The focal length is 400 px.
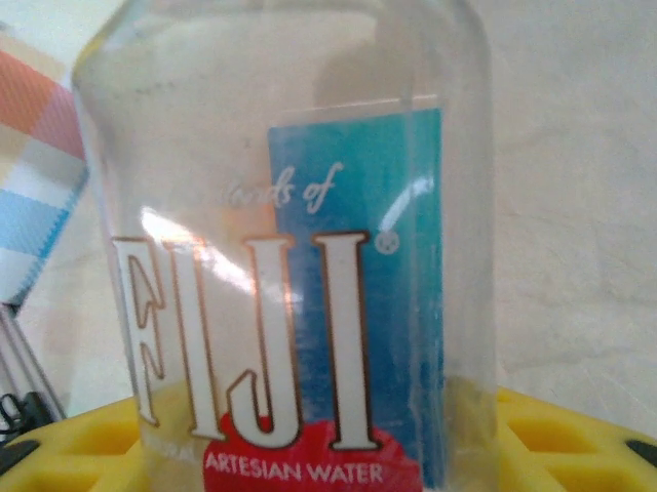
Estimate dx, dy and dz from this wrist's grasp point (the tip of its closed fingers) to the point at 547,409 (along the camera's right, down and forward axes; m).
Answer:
(0.039, -0.005, -0.020)

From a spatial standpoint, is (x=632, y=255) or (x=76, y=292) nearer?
(x=632, y=255)

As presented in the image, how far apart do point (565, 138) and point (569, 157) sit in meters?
0.01

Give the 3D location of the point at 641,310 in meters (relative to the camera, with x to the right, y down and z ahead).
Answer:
(0.169, 0.033, 0.212)

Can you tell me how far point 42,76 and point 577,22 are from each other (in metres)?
0.65

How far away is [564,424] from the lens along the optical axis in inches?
2.68

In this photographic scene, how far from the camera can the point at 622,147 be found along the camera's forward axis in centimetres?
23.9

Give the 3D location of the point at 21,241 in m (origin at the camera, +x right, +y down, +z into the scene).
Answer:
(-0.475, -0.009, 0.627)

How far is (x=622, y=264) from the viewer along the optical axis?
0.22 m

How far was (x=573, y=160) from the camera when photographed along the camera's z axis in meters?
0.25

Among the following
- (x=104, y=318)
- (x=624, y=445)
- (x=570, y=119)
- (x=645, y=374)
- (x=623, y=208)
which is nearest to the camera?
(x=624, y=445)

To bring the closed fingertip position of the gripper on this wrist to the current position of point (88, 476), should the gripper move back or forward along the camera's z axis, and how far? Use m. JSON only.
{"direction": "back", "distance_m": 0.033}

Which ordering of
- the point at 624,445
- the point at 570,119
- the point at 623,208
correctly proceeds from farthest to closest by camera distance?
the point at 570,119, the point at 623,208, the point at 624,445

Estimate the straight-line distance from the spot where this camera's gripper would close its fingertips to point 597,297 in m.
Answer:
0.20

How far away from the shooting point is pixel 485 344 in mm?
241

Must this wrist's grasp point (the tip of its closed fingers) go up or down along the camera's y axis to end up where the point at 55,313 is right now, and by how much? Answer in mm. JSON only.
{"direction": "down", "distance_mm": 54}

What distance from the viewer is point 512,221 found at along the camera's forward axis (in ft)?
0.85

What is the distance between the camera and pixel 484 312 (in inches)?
9.76

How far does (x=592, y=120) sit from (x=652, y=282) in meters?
0.11

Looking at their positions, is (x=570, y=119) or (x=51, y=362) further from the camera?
(x=51, y=362)

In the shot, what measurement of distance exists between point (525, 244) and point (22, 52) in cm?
66.5

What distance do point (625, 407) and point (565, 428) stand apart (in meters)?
0.19

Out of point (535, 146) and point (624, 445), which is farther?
point (535, 146)

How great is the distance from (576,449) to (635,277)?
20.2cm

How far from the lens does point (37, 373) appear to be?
521 millimetres

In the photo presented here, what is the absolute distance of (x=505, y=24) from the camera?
30.5 cm

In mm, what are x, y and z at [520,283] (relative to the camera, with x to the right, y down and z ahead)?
(122, 22, 247)
